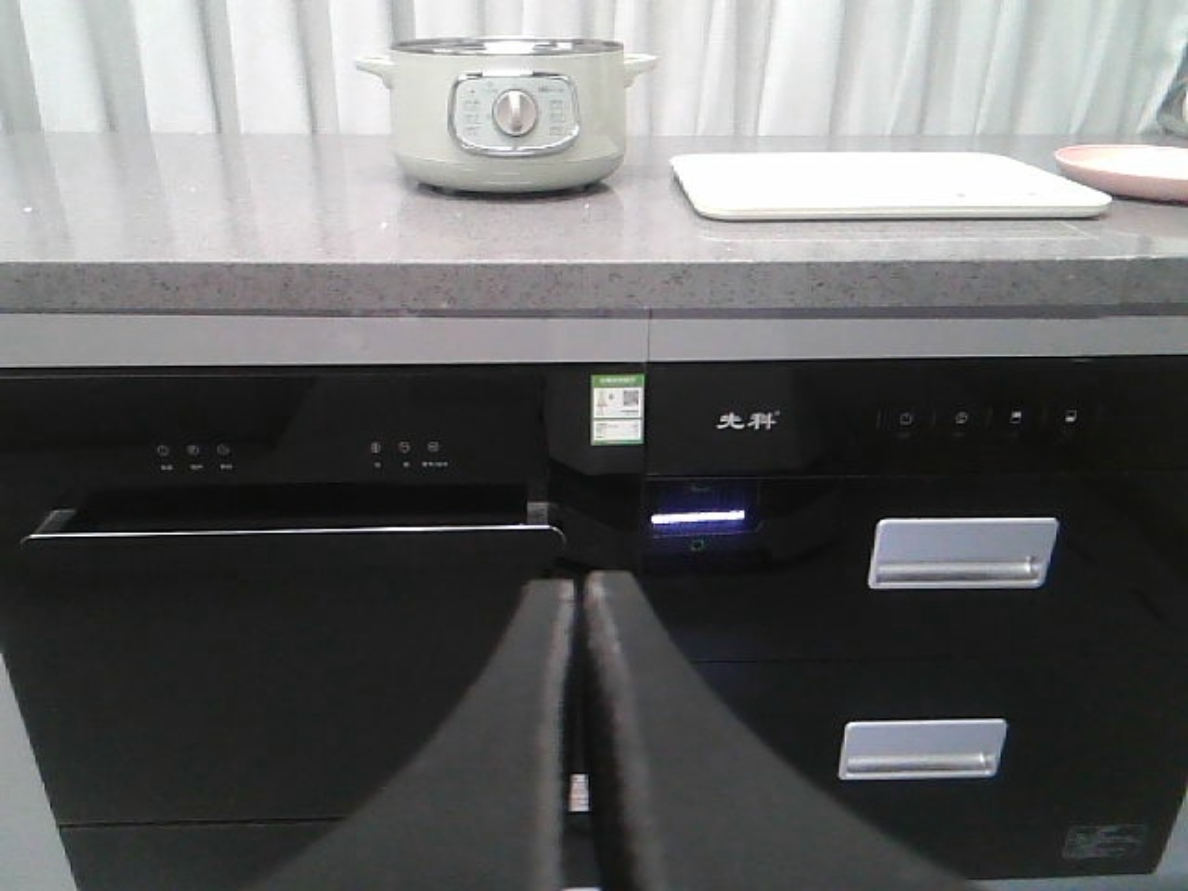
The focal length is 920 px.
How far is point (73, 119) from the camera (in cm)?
128.0
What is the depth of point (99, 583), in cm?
80.9
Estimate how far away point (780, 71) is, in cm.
125.3
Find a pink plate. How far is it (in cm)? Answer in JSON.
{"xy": [1123, 175], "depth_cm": 88.5}
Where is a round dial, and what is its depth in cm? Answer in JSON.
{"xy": [513, 110], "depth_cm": 83.4}
